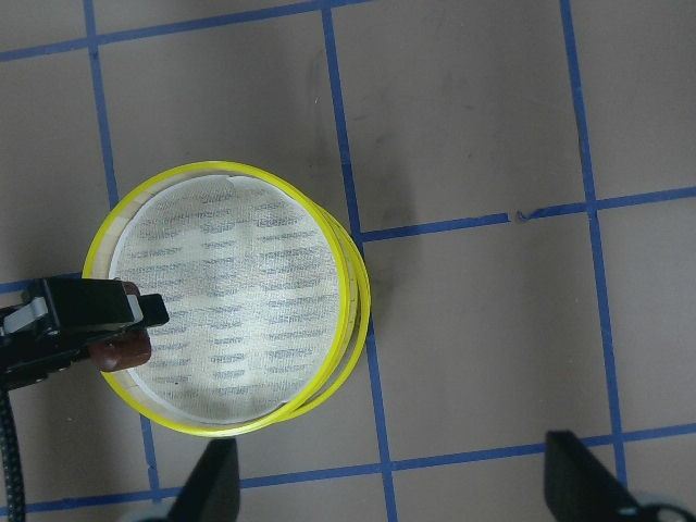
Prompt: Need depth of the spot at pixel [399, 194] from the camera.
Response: 51.1 cm.

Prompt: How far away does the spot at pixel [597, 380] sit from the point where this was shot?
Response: 51.2 cm.

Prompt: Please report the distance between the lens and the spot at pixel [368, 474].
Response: 52.3 cm.

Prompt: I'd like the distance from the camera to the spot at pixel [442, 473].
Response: 52.0 cm.

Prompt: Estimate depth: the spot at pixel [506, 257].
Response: 51.0 cm.

